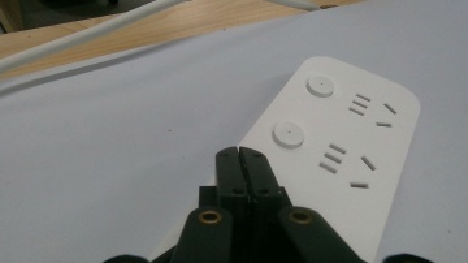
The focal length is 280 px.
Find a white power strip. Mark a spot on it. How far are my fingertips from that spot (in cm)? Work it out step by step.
Where the fingertips would meet: pixel (233, 175), depth ≈ 11.4 cm
White power strip: pixel (332, 130), depth ≈ 13.5 cm
Ahead = object depth - fingertip depth = 13.5 - 11.4 = 2.1 cm
Right of the fingertips ≈ 4.9 cm
Down from the fingertips ≈ -2.0 cm
Distance = sqrt(ahead^2 + right^2 + down^2) = sqrt(2.1^2 + 4.9^2 + (-2.0)^2) = 5.7 cm
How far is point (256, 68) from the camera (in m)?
0.21
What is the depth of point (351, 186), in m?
0.12
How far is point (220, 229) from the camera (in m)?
0.07
